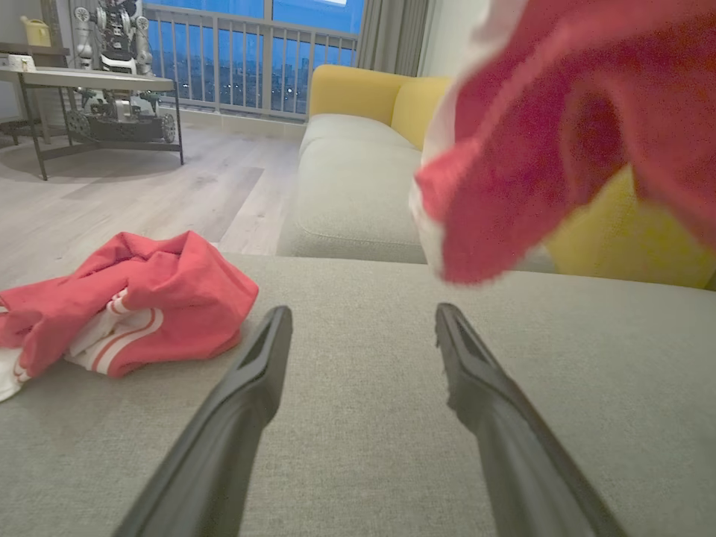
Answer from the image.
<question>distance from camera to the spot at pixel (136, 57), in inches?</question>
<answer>83.2 inches or so.</answer>
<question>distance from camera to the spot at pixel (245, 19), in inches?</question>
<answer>112.0 inches or so.</answer>
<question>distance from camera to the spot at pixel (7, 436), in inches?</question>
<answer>8.8 inches or so.</answer>
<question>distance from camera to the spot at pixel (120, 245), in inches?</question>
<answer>13.1 inches or so.</answer>
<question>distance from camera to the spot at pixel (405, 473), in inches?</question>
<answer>9.1 inches or so.</answer>
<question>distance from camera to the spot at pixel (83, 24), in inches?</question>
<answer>75.0 inches or so.</answer>
